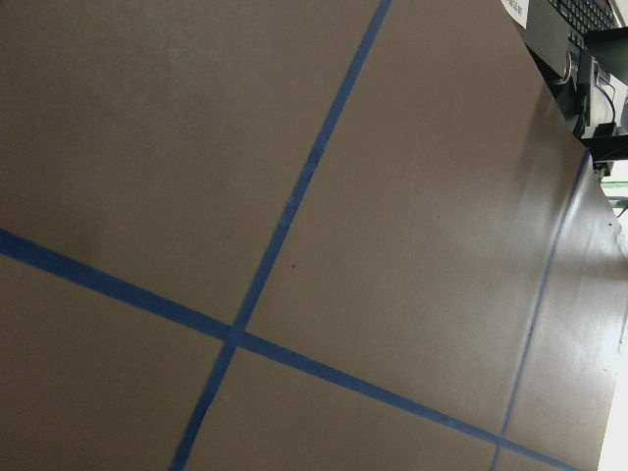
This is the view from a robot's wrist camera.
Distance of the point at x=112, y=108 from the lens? 225 mm
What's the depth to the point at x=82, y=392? 225 mm
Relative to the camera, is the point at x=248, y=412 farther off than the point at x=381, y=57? No
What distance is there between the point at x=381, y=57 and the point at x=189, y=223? 201 mm
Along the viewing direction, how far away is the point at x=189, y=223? 256 mm
